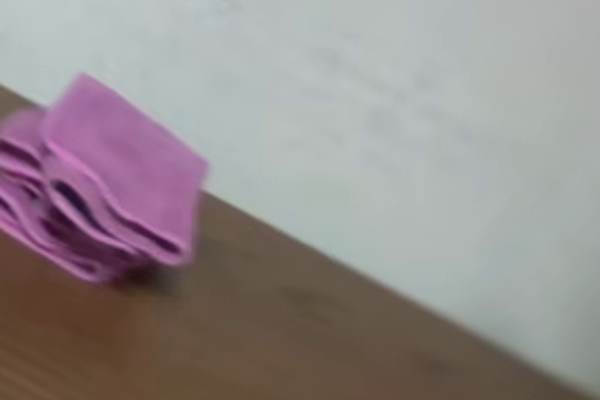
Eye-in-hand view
Please tell me the depth of the cloth at (86, 179) as seen from the camera. Tell me briefly.
Roughly 40.0 cm from the viewpoint.

the cloth at (86, 179) broader than 10 cm
Yes.

